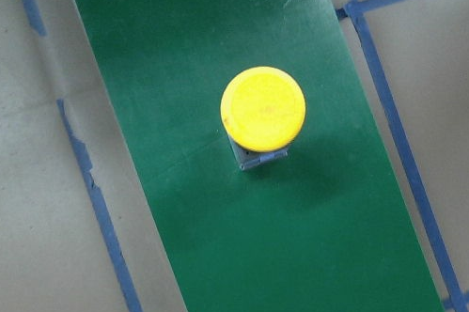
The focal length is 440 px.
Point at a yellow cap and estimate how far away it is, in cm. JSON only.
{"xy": [263, 100], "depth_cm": 21.8}
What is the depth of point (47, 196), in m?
0.343
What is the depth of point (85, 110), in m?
0.344
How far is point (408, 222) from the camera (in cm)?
26.8
